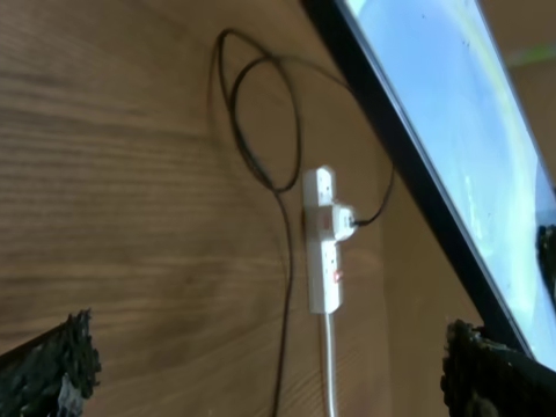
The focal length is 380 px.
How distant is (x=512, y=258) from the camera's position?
0.113 metres

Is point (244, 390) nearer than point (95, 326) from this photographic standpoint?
No

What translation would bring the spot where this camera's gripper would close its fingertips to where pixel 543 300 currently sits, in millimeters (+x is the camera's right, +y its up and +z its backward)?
(89, 4, -28)

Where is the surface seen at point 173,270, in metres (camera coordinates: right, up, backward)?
(-0.089, -0.052, -0.318)

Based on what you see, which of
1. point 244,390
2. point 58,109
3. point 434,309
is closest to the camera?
point 58,109

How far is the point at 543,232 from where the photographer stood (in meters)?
0.130

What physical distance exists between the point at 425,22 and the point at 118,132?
246 mm

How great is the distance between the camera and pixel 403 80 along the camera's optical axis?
8.6 centimetres

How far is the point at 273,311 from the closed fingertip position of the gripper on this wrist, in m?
0.365

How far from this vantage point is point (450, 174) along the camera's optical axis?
0.312ft

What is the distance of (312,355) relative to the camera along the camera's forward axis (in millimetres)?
526

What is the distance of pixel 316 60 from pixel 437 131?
1.926ft

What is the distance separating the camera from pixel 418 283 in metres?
0.846

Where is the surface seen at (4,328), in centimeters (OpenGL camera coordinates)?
(-15.3, -6.7, -20.5)

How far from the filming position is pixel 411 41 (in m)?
0.089

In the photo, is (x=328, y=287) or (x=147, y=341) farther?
(x=328, y=287)

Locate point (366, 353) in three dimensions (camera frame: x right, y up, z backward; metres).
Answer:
(0.170, -0.279, -0.721)

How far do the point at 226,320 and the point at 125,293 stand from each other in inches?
4.92

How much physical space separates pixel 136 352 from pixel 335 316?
0.391 meters

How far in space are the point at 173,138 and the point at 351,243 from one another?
45.8 centimetres

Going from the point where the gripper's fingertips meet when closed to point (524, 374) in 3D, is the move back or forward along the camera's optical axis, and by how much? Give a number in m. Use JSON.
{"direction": "back", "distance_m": 0.024}

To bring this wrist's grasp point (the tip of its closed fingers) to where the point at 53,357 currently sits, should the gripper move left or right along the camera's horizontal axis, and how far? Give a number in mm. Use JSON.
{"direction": "left", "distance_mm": 46}

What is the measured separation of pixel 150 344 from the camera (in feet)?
0.954

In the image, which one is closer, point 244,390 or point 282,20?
point 244,390

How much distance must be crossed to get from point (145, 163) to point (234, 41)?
0.683 ft

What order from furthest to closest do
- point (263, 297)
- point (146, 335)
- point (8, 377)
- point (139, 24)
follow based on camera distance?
point (263, 297) → point (139, 24) → point (146, 335) → point (8, 377)

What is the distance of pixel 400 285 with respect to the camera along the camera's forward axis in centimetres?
86.4
